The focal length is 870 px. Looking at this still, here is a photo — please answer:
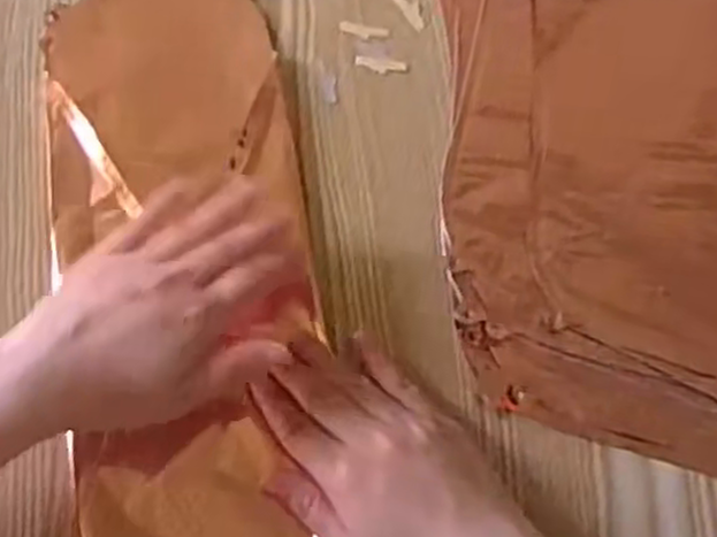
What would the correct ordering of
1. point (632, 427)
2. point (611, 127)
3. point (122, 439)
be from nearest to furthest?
point (122, 439) → point (632, 427) → point (611, 127)

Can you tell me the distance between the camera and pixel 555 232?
470mm

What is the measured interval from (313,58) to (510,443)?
0.765 ft

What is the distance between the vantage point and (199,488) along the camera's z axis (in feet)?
1.33

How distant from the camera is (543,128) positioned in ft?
1.64

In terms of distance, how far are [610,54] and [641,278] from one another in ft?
0.41

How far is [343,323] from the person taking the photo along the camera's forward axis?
447 millimetres

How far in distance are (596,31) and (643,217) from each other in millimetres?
109

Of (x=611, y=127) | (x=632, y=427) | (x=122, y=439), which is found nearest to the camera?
(x=122, y=439)

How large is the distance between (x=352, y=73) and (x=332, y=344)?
0.16 metres

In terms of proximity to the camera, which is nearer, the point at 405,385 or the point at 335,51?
the point at 405,385

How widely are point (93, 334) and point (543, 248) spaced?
233 mm

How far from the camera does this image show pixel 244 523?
1.322ft

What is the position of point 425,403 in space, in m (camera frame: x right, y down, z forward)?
(0.030, 0.065, 0.424)

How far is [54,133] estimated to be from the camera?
1.504 feet

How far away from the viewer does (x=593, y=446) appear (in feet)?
1.47

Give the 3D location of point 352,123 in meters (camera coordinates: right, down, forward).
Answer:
(-0.006, -0.077, 0.492)

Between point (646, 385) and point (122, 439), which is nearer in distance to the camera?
point (122, 439)

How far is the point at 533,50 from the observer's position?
51.8 centimetres

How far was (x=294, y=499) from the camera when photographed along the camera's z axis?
0.41 m

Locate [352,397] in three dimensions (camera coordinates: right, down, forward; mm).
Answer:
(-4, 61, 412)

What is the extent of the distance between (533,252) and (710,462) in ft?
0.43
